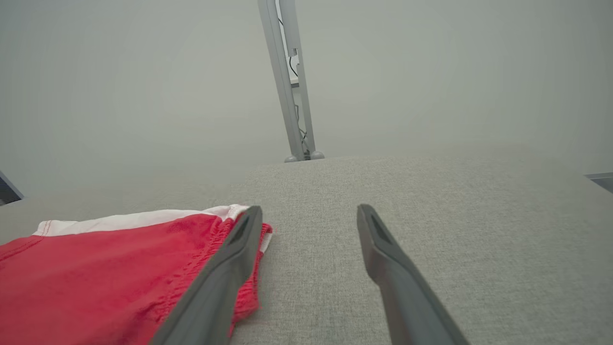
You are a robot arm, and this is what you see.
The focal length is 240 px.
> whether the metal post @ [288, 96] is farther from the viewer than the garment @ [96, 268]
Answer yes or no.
yes
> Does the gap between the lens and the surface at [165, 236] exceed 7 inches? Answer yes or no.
yes
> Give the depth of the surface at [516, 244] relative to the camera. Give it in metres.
It's roughly 0.185 metres from the lens.
